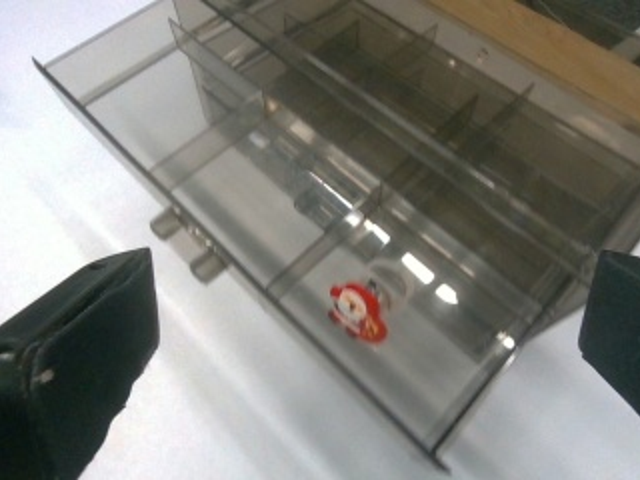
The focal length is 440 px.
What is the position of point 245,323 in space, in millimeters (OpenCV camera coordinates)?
(-40, 45, 235)

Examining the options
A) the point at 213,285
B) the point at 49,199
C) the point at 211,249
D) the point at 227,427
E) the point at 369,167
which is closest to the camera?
the point at 211,249

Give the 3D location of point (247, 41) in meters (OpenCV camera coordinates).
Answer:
(-0.034, -0.093, 0.202)

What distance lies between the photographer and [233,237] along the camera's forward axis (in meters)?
0.260

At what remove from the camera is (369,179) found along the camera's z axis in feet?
0.637

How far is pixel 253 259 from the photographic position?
0.253 m

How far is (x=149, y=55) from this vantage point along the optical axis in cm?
22.3

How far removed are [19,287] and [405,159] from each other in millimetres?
221

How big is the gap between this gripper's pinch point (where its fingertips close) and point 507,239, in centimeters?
6.9

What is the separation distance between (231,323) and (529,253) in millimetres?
153

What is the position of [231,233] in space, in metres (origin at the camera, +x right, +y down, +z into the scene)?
(-0.053, -0.004, 0.261)

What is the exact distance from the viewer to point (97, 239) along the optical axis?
25.8 centimetres

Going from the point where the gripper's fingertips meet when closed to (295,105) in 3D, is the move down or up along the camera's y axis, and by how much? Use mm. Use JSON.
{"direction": "up", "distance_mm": 70}

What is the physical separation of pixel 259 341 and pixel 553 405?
0.500 feet

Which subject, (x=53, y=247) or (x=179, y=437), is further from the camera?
(x=53, y=247)

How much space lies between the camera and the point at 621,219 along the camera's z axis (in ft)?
0.484

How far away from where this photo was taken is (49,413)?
0.051m

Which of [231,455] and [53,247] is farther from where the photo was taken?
[53,247]

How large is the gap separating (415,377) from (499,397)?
0.140 ft

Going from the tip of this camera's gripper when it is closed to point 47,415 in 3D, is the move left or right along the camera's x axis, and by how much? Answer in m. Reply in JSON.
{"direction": "left", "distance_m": 0.042}

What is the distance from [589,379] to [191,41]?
277mm

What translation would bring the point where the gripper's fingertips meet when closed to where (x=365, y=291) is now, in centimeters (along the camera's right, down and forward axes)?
(0.5, 1.1, 3.3)

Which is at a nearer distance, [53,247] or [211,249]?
[211,249]

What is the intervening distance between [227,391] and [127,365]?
6.35 inches

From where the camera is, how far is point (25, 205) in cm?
26.8

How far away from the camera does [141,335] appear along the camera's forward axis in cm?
7.0

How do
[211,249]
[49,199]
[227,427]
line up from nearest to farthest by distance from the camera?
[211,249]
[227,427]
[49,199]
